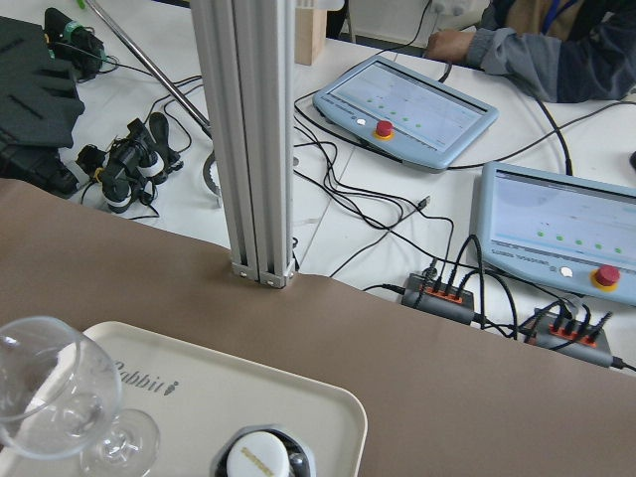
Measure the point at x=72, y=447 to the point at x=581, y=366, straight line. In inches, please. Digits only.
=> 18.8
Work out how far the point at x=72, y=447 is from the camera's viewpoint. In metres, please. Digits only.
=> 0.292
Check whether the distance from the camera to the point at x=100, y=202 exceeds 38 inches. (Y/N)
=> N
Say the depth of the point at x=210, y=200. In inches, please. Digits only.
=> 29.3
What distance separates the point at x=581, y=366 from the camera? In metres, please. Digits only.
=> 0.487
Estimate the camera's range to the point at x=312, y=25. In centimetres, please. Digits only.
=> 92.4
